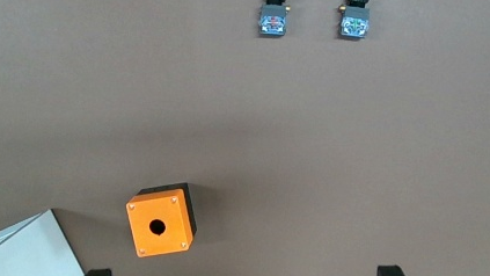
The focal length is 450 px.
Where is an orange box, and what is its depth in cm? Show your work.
Pixel: (160, 211)
Edges: (155, 188), (167, 252)
Size in pixels = sqrt((167 - 155)^2 + (252 - 188)^2) = 65 px
Physical size: about 8.8 cm
Depth = focal length * physical size / size in pixels = 450 * 8.8 / 65 = 60.9 cm
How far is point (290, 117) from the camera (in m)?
0.637
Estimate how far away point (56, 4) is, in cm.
62.2
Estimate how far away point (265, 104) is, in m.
0.635
